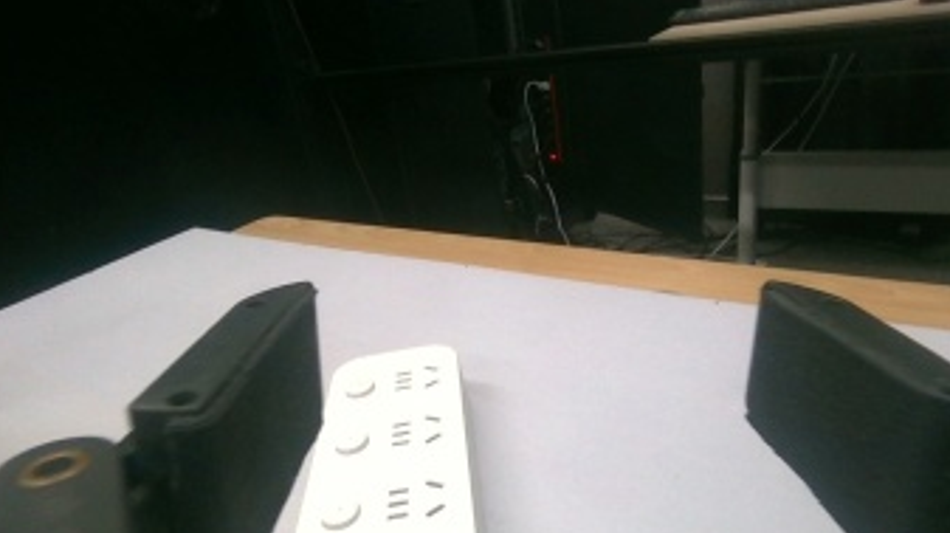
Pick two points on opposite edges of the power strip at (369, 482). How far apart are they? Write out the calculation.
Physical size: about 7.0 cm
Edges: (308, 482), (472, 482)
Apparent size = 472 - 308 = 164 px
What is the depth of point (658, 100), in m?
1.878
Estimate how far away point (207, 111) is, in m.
1.008
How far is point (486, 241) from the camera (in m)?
0.594
